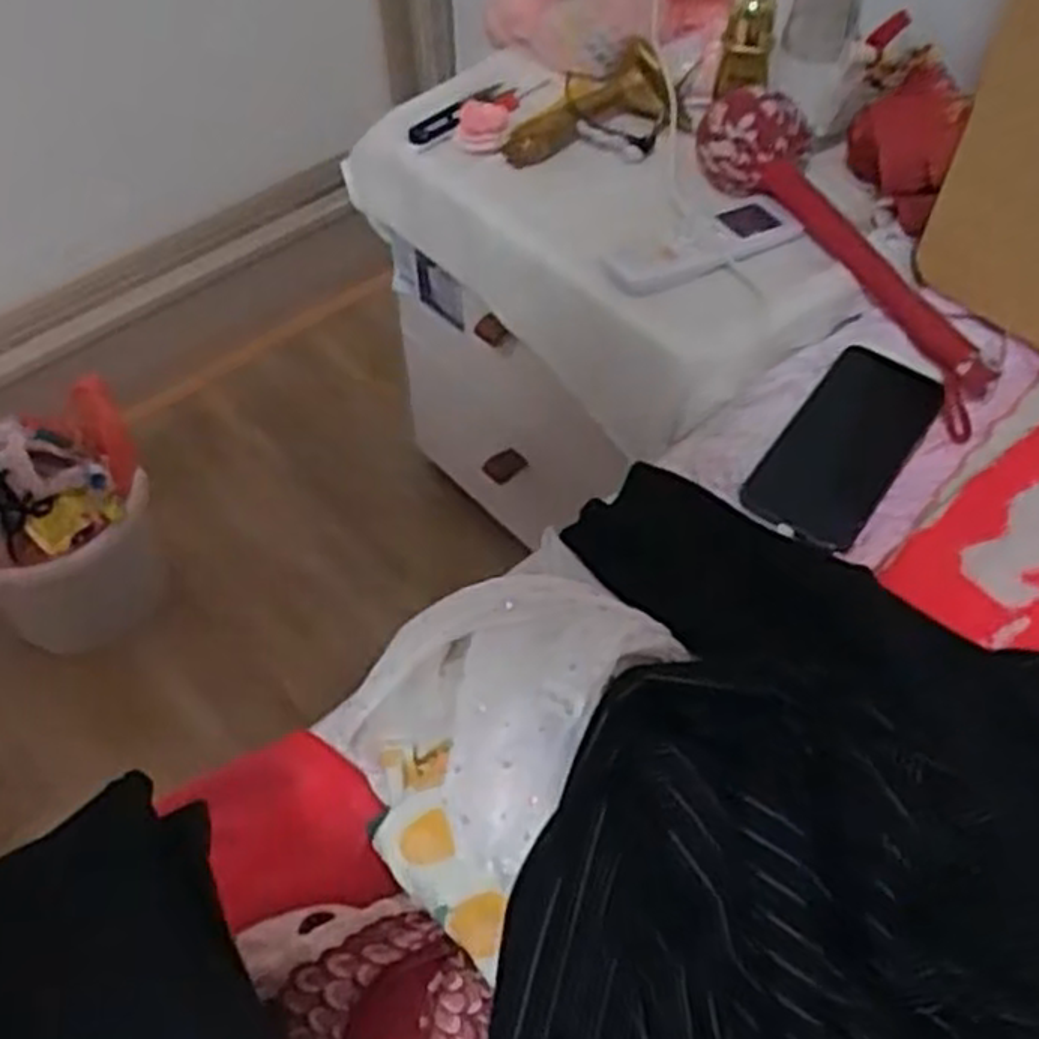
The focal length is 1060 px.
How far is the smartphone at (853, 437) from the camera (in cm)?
73.1
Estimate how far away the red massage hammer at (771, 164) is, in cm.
78.9
